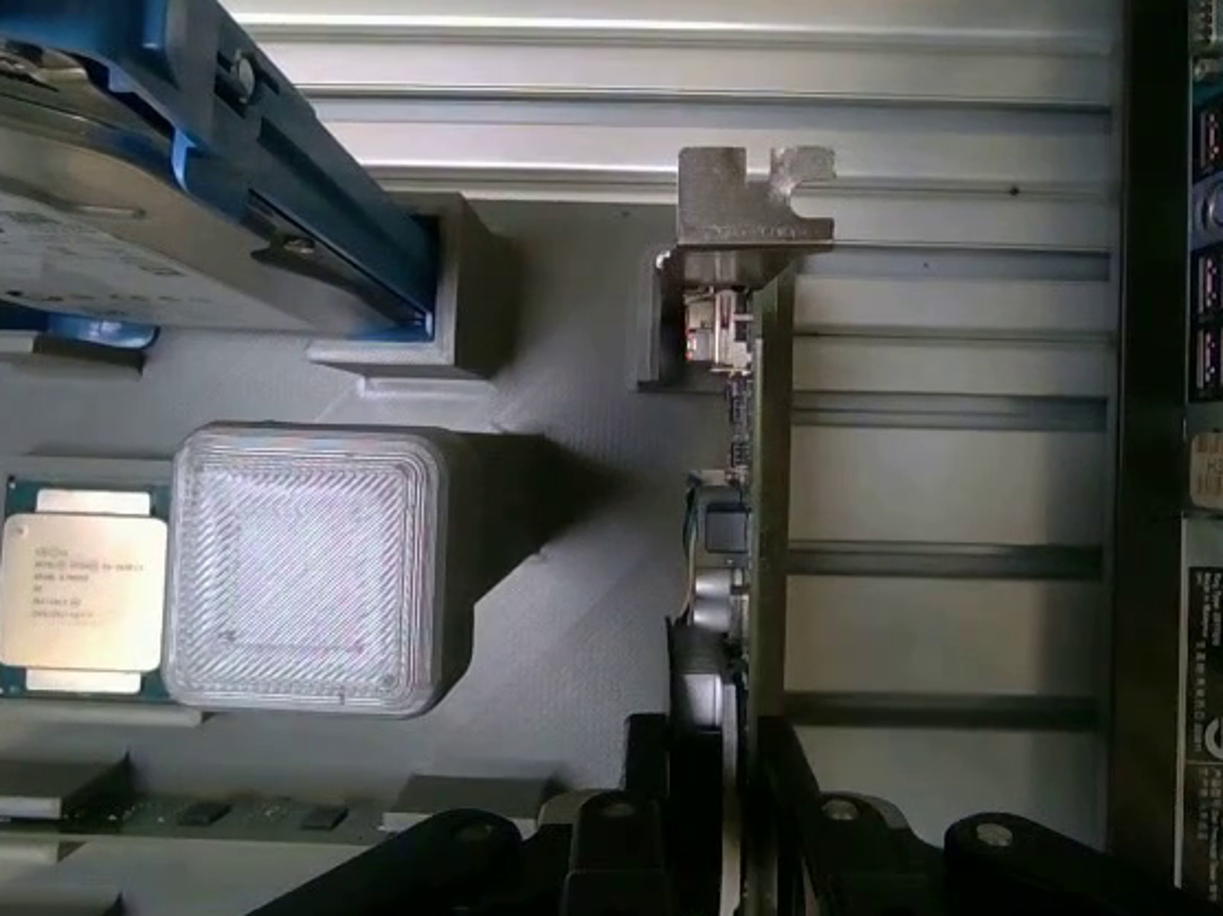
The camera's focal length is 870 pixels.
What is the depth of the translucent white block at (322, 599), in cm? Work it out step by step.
Actual span ~ 2.7 cm
Endpoints: (318, 710), (329, 429)
Span in pixels = sqrt((329 - 318)**2 + (710 - 429)**2) = 281 px
Depth = focal length * actual span / span in pixels = 870 * 2.7 / 281 = 8.4 cm
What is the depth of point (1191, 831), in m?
0.205
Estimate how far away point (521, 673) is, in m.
0.224
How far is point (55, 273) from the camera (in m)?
0.161
